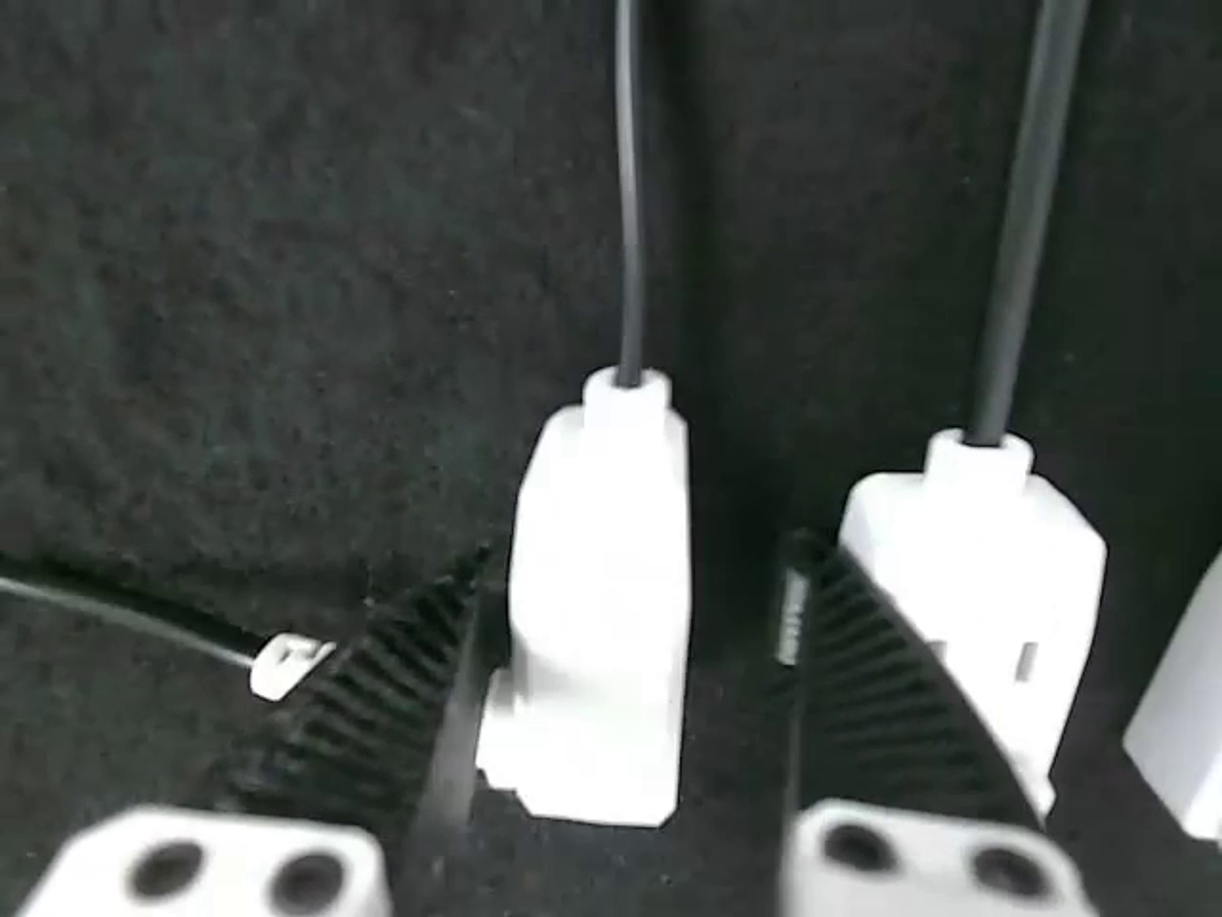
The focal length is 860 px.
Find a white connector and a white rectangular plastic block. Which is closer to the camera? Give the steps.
White connector: pixel (583, 721), depth ≈ 10.8 cm
White rectangular plastic block: pixel (1173, 740), depth ≈ 13.2 cm
Depths: 10.8 < 13.2
Closer: white connector
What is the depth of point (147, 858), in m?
0.075
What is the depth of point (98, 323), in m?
0.115
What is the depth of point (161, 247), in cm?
11.1
